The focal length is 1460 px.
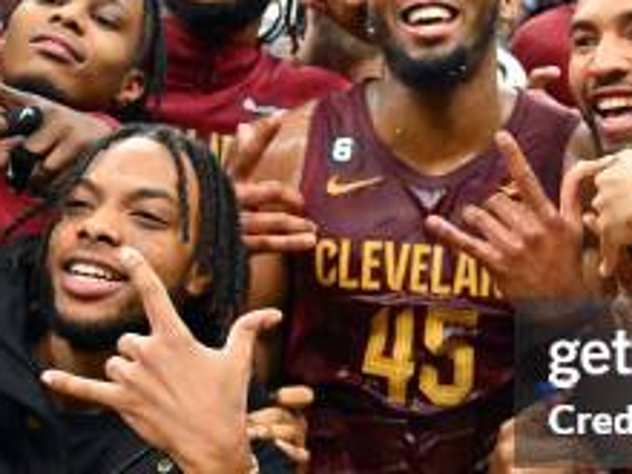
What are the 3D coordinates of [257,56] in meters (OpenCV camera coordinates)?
(-0.16, -0.51, 4.10)

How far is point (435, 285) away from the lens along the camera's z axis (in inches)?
124

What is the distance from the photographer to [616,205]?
2.40 meters

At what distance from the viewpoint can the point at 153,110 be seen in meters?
3.61

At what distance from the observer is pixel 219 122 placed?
3.92m

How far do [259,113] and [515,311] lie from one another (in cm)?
116

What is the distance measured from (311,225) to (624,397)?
84 centimetres

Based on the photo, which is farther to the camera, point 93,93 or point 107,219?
point 93,93

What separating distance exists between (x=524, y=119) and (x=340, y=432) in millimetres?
821

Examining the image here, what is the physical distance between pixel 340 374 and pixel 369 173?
1.50ft

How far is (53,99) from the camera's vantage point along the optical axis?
132 inches

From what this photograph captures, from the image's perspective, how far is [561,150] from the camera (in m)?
3.29

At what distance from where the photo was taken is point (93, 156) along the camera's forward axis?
273cm

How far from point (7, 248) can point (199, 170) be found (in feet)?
1.25

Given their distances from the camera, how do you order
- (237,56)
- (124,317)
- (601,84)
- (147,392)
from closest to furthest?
(147,392)
(124,317)
(601,84)
(237,56)

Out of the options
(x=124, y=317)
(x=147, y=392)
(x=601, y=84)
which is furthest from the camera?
(x=601, y=84)

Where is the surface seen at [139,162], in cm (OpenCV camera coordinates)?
(-33, -14, 270)

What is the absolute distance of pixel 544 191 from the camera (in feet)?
10.4

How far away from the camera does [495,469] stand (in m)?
2.82

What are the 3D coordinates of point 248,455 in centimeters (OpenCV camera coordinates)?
(-10, 32, 214)

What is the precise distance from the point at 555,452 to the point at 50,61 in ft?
4.91

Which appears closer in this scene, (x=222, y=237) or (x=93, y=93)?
(x=222, y=237)

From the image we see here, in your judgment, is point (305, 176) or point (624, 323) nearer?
point (624, 323)
